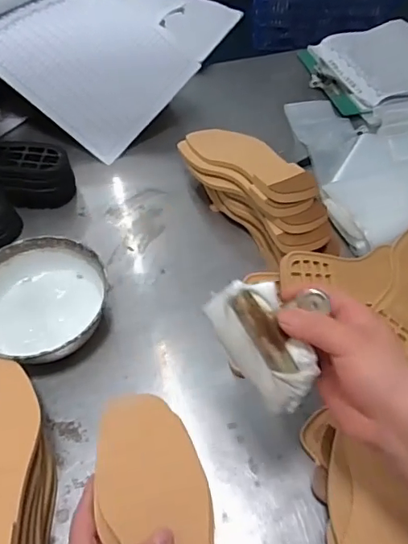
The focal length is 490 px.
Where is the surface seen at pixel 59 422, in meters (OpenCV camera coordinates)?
(-0.151, 0.158, 0.540)

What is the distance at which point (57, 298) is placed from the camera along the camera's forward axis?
60.5 cm

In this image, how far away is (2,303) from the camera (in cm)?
57.8

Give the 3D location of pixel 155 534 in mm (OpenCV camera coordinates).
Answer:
(-37, 205, 401)

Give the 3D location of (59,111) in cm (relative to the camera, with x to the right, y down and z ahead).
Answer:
(-21.0, -23.4, 72.1)

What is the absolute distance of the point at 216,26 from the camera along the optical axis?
2.948 ft

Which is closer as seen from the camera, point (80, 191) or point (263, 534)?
point (263, 534)

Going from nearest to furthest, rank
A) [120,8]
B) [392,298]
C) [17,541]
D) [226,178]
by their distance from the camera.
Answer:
[17,541]
[392,298]
[226,178]
[120,8]

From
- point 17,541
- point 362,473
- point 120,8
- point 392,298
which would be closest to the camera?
point 17,541

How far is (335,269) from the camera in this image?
56.1 cm

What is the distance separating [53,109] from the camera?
2.356ft

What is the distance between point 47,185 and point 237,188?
0.820 feet

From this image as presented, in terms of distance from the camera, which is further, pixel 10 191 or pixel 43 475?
pixel 10 191

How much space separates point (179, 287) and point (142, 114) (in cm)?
28.1

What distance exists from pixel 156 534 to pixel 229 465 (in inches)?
5.28

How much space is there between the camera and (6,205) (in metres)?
0.64

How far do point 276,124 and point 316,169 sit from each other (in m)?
0.13

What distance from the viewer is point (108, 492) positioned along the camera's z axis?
41.9 cm

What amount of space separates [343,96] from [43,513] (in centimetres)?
72.0

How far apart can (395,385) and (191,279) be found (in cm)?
35.5

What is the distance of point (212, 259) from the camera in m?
0.65

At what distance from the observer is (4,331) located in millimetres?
563

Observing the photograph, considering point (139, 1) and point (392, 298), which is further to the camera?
point (139, 1)
